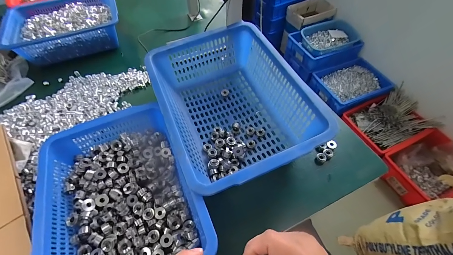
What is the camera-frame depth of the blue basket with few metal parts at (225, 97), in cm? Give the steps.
Opposite edges: (183, 173), (334, 113)
True size across the line of sight ≈ 35.4 cm
Size in the image = √((334 - 183)² + (173 - 113)²) = 162 px
Focal length ≈ 210 px
Distance from the camera = focal length · true size / size in the image = 210 · 35.4 / 162 = 45.9 cm
